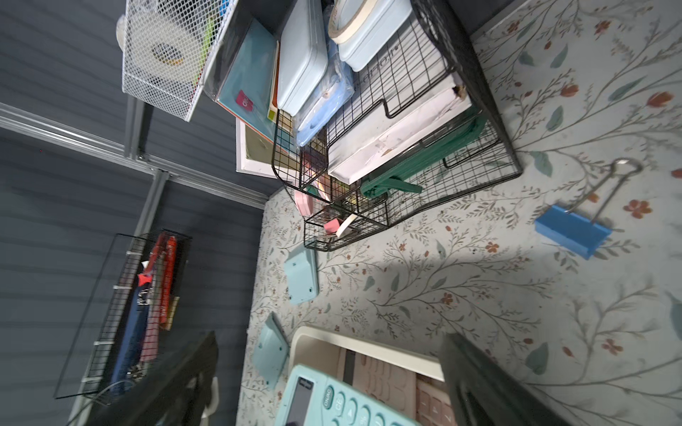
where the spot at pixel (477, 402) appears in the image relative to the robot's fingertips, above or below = below
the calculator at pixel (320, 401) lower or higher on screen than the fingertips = lower
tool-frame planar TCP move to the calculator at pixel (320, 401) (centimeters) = 1.1 left / 18.5 down
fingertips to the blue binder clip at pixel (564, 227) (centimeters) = 29.6
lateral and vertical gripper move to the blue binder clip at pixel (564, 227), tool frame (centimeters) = 24.7 right / 4.1 down
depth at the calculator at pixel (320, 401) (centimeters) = 24.3
